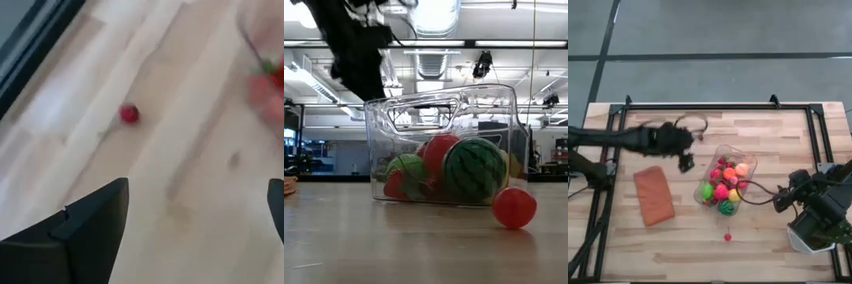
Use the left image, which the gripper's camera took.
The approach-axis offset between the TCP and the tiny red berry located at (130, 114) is nineteen centimetres.
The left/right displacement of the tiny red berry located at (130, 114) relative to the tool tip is six centimetres left.
